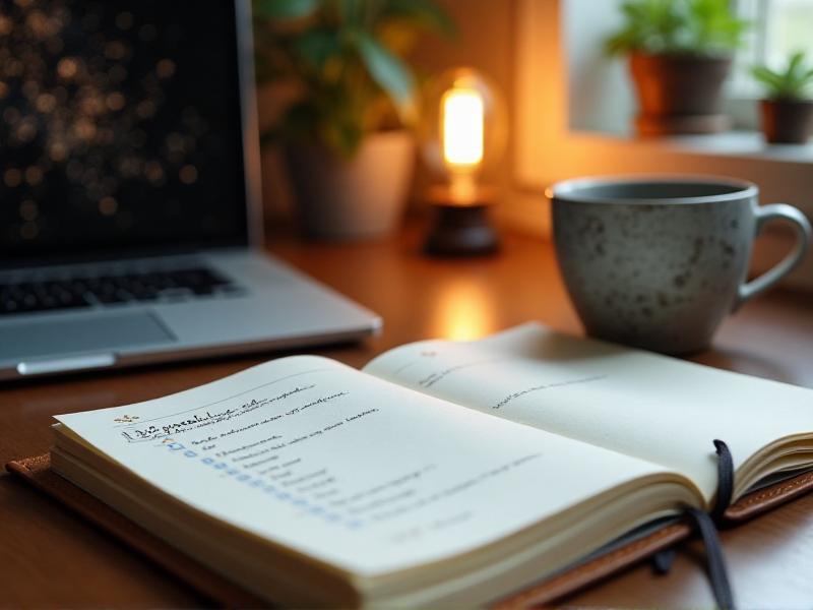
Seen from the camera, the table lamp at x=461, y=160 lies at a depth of 95 cm.
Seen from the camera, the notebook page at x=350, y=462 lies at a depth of 57 cm.
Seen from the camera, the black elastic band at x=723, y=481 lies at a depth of 57 cm.
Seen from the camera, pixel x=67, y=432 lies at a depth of 60 cm.
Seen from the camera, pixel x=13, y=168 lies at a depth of 84 cm.
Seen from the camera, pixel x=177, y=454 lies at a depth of 58 cm.
